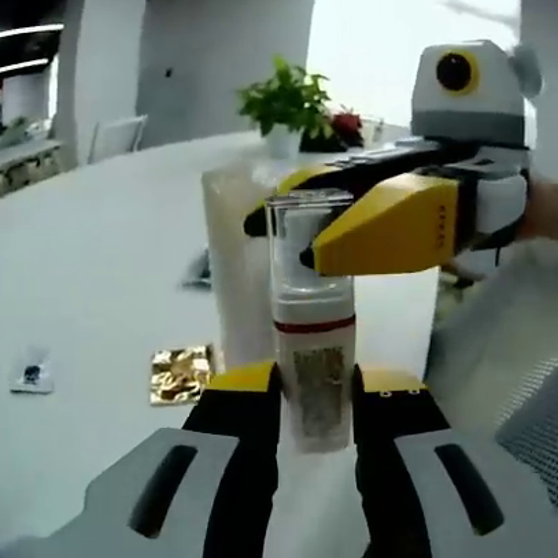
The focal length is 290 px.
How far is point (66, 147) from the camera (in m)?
1.862
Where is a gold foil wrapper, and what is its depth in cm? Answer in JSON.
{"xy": [181, 370], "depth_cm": 22.8}
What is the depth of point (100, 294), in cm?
29.6
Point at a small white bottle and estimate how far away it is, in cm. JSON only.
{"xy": [311, 305], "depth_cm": 8.7}
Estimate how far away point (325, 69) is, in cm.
207.5
